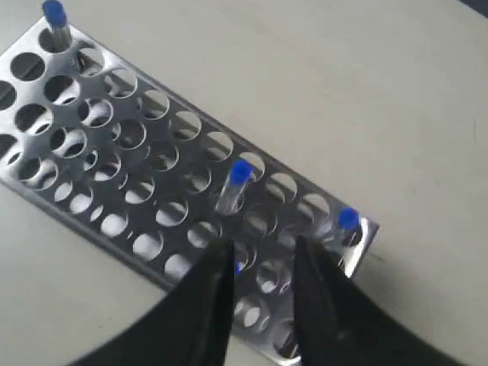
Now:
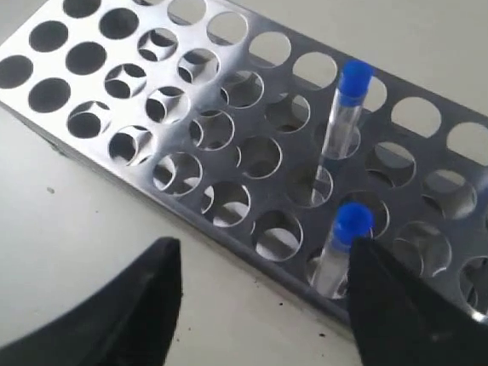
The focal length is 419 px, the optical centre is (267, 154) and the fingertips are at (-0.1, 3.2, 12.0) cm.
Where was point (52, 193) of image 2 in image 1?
out of view
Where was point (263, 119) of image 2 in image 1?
[176, 181]
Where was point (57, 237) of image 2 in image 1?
out of view
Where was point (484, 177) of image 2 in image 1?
[317, 231]
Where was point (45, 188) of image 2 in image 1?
out of view
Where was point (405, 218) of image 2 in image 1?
[266, 257]
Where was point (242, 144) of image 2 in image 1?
[159, 198]
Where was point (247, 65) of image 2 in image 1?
[167, 136]
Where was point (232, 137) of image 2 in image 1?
[152, 193]
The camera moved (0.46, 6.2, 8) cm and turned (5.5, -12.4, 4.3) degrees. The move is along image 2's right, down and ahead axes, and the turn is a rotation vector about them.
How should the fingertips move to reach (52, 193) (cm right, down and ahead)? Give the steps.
In image 1: out of view, so can't triangulate
Depth ≈ 27.9 cm
Right of the camera = (x − centre x) × depth ÷ focal length = (52 − 267) × 27.9 ÷ 419 = -14.3 cm
Down from the camera = (y − centre y) × depth ÷ focal length = (193 − 154) × 27.9 ÷ 419 = 2.6 cm
Offset = (right, down, depth) − fingertips = (-14.3, 2.6, 27.9) − (-0.1, 3.2, 12.0) = (-14.2, -0.6, 15.9) cm
Would the fingertips close on that exact spot? no
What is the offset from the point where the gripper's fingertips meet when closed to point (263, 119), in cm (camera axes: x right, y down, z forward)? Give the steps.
In image 1: (176, 181)
Lens distortion: small
With the camera's turn undone = (176, 181) rotated by (-5.5, 12.4, -4.3) degrees = (271, 224)
Parallax in y = 224 − 119 = 105 px
Pixels from centre = 224 − 154 = 70 px
Depth = (focal length × move down − pixels from centre × move ahead) ÷ parallax = (419 × 6.2 − 70 × 8) ÷ 105 = (2597.8 − 560) ÷ 105 = 2037.8 ÷ 105 = 19.4 cm
Right of the camera = (x − centre x) × depth ÷ focal length = (263 − 267) × 19.4 ÷ 419 = -0.2 cm
Down from the camera = (y − centre y) × depth ÷ focal length = (119 − 154) × 19.4 ÷ 419 = -1.6 cm
Offset = (right, down, depth) − fingertips = (-0.2, -1.6, 19.4) − (-0.1, 3.2, 12.0) = (-0.1, -4.8, 7.4) cm
Would the fingertips close on that exact spot? no
